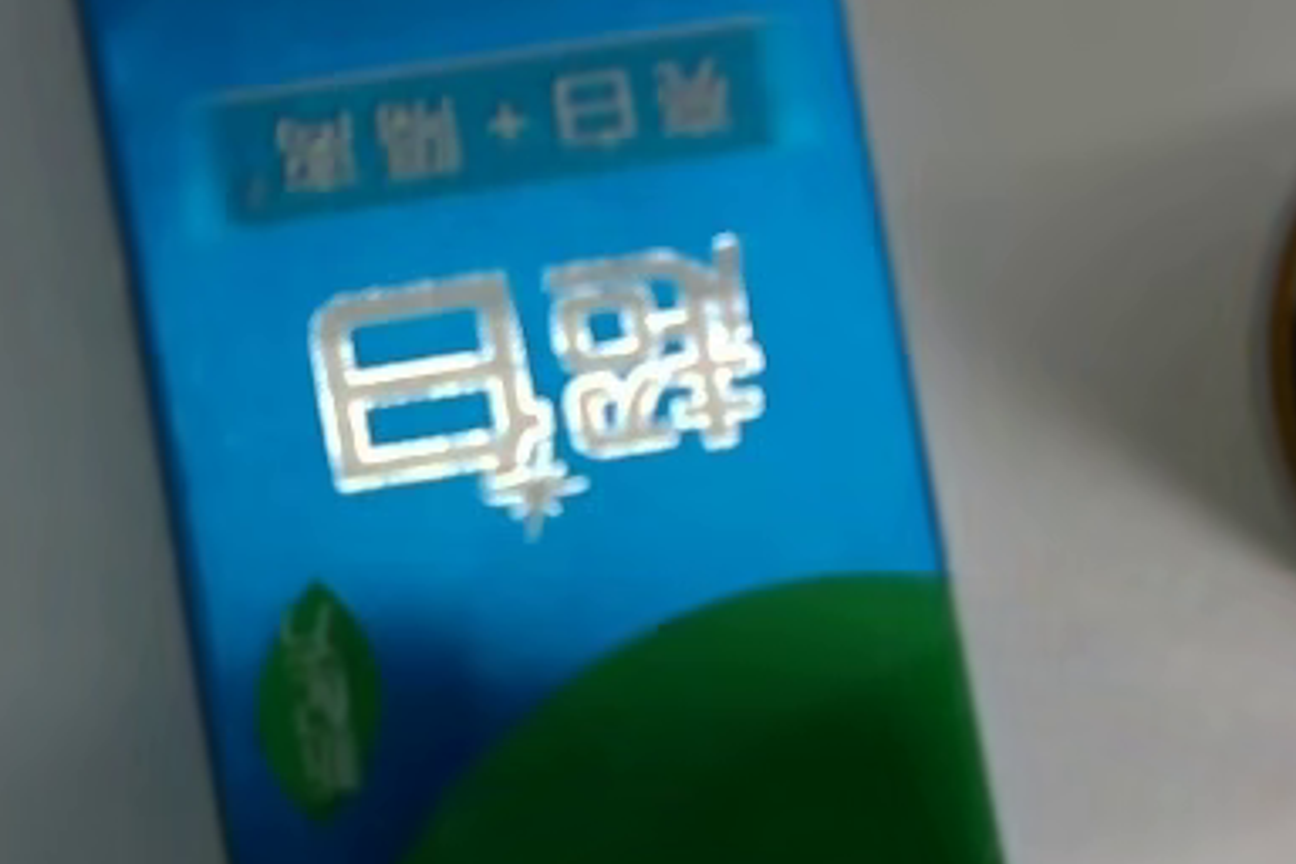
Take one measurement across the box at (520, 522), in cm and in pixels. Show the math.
Physical size ≈ 5.3 cm
Edge pixels: (184, 583), (921, 451)
Size in pixels = sqrt((921 - 184)^2 + (583 - 451)^2) = 749 px
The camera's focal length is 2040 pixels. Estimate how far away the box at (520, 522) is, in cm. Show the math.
Depth = focal length * physical size / size in pixels = 2040 * 5.3 / 749 = 14.4 cm
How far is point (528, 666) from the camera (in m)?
0.144
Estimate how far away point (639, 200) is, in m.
0.147
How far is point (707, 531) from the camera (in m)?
0.145
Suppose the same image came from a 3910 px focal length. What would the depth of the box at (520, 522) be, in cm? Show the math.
Depth = focal length * physical size / size in pixels = 3910 * 5.3 / 749 = 27.7 cm
